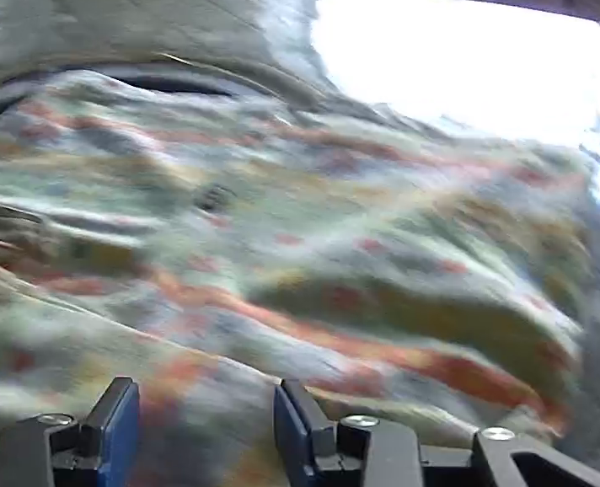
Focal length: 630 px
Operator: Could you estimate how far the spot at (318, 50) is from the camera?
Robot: approx. 0.433 meters
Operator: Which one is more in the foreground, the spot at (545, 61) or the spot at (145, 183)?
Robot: the spot at (145, 183)
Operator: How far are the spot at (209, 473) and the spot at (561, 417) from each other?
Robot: approx. 0.111 meters
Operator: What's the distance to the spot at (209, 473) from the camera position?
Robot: approx. 0.160 meters
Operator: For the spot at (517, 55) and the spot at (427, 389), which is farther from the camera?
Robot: the spot at (517, 55)
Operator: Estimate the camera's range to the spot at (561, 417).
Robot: approx. 0.183 meters
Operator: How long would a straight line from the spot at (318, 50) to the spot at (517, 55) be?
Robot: approx. 0.153 meters
